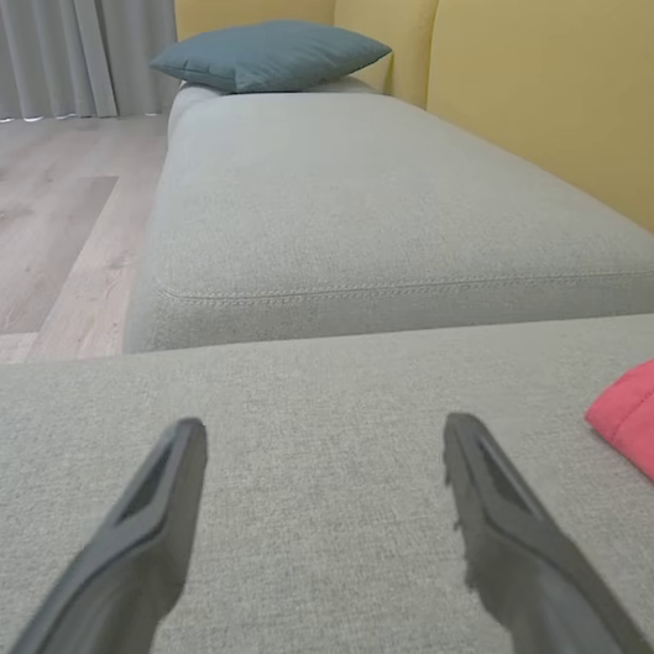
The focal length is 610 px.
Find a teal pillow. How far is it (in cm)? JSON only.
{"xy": [286, 55], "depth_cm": 148.4}
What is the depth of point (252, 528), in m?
0.226
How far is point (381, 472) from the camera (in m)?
0.252
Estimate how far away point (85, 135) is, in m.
2.864
